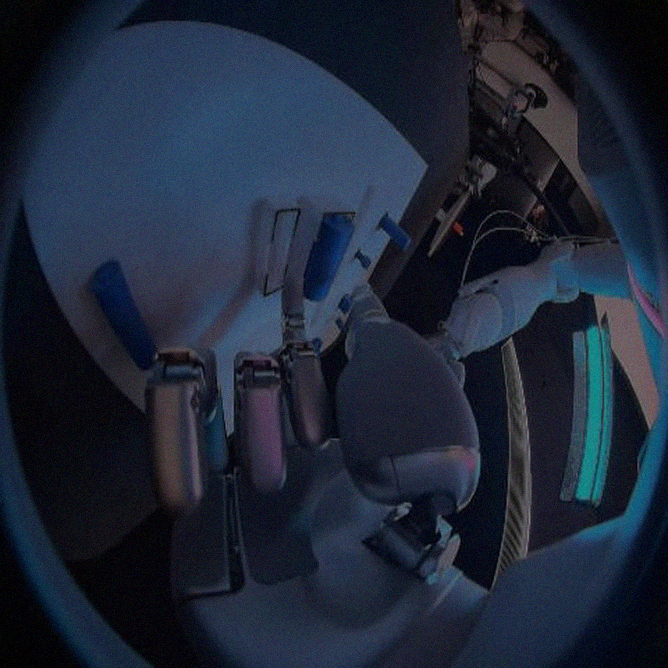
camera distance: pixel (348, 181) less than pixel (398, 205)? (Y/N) Y.
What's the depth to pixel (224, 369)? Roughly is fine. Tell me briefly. The depth at pixel (224, 369) is 7 inches.
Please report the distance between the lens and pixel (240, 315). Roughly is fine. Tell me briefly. The camera sees pixel (240, 315) at a depth of 6 inches.
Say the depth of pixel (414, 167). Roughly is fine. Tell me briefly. The image puts pixel (414, 167) at a depth of 8 inches.
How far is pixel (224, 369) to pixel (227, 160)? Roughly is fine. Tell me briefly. From pixel (224, 369) to pixel (227, 160) it is 6 inches.
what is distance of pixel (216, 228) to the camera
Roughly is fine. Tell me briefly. The image puts pixel (216, 228) at a depth of 3 inches.
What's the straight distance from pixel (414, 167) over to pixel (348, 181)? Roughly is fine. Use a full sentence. Taking depth into account, pixel (414, 167) and pixel (348, 181) are 6 inches apart.
